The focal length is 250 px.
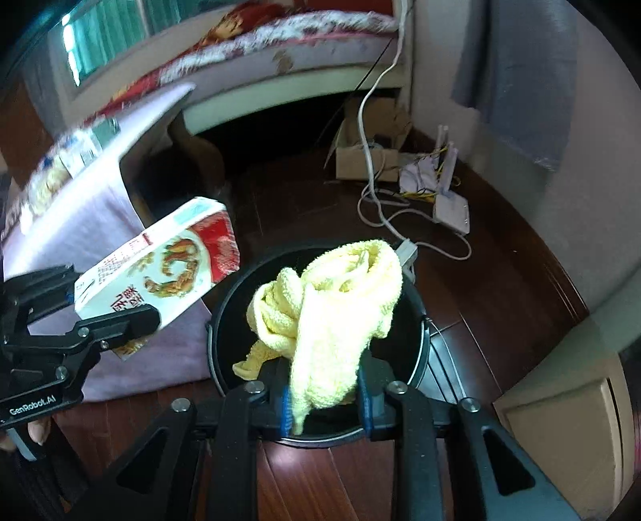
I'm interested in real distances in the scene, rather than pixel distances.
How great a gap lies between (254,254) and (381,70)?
0.76 metres

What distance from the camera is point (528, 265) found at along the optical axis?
0.51 metres

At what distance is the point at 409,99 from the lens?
2.383 feet

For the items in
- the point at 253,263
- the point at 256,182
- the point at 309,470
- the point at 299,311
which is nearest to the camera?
the point at 299,311

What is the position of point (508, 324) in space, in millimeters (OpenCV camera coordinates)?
(434, 111, 446)

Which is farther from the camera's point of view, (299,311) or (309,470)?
(309,470)

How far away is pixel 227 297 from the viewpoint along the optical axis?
0.28 m

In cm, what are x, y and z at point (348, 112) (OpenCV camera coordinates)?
(9.8, -61.9, 77.4)

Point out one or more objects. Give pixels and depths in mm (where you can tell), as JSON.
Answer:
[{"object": "crumpled yellow cloth", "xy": [336, 304], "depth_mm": 93}, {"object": "box", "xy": [160, 268], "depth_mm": 109}, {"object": "cabinet", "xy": [561, 408]}, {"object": "router", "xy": [448, 200], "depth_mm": 608}, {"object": "bin", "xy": [405, 353]}]

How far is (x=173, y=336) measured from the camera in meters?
0.32

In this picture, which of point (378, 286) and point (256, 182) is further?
point (256, 182)

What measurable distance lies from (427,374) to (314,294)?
0.43 metres

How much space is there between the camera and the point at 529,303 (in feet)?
1.51

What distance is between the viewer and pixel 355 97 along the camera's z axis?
728 mm

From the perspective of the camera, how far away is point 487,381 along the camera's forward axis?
1.288 ft

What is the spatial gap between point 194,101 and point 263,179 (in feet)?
1.26

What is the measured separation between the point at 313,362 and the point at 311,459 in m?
0.42

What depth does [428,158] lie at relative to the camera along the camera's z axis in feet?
2.43
